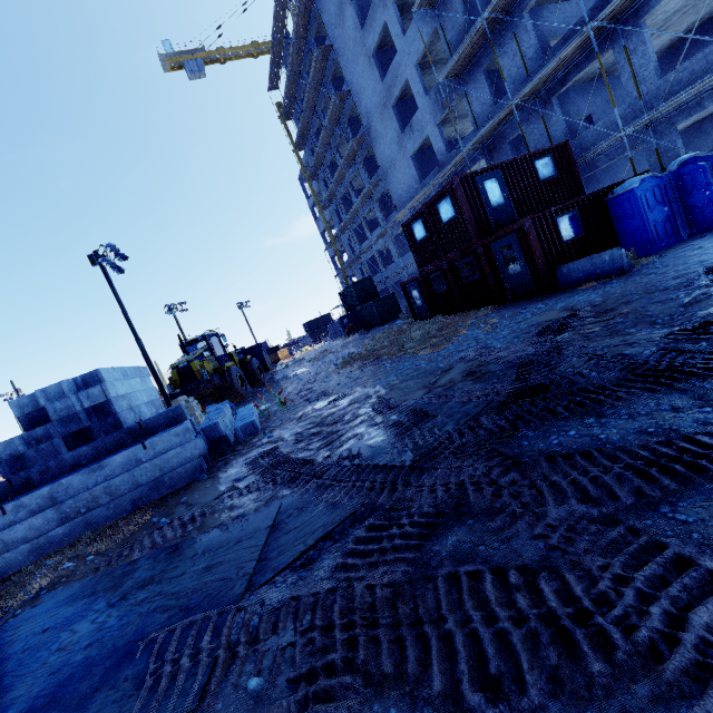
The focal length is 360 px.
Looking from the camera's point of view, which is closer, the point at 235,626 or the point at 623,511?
the point at 623,511

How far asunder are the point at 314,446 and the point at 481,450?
3.71 metres

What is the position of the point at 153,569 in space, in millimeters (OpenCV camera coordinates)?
(-2335, 2450, 4094)

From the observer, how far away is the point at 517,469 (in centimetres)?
333

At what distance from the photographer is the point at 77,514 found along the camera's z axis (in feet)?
21.6

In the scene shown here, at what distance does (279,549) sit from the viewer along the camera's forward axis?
356 cm

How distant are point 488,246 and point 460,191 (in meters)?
2.39

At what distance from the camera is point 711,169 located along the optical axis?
1105 centimetres

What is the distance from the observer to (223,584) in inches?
128

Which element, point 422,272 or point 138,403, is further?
point 422,272

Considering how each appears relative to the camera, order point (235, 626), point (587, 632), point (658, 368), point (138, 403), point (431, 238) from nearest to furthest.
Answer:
point (587, 632)
point (235, 626)
point (658, 368)
point (138, 403)
point (431, 238)

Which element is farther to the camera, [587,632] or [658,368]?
[658,368]

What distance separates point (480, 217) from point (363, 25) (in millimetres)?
24186

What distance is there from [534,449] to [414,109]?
32.6 m

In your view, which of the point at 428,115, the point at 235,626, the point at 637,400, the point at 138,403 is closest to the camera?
the point at 235,626

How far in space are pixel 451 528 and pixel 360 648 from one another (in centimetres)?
122

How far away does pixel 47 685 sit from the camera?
9.38 feet

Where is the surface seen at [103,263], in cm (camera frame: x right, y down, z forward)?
(-1443, -530, 2030)

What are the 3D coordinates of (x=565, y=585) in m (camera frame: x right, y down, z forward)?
(1.18, 1.29, 2.01)

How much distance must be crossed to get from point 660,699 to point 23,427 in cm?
1063

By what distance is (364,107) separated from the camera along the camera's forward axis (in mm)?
30812

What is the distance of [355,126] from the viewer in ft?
117

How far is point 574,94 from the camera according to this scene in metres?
17.9
